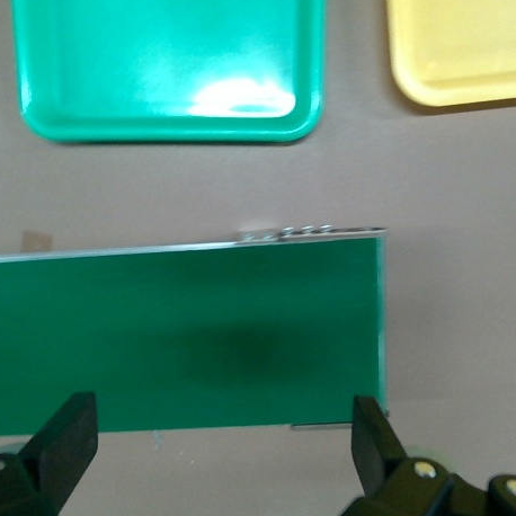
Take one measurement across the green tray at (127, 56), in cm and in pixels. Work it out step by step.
Real size ~ 25.2 cm
Edges: (17, 58), (322, 58)
Apparent size = 322 - 17 = 305 px
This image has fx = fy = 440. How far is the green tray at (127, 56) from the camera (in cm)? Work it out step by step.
Distance = focal length * real size / apparent size = 440 * 25.2 / 305 = 36.4 cm
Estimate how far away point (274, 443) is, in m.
0.435
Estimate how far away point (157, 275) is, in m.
0.337
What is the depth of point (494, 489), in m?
0.096
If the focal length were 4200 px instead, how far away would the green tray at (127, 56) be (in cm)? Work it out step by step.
Distance = focal length * real size / apparent size = 4200 * 25.2 / 305 = 347.0 cm
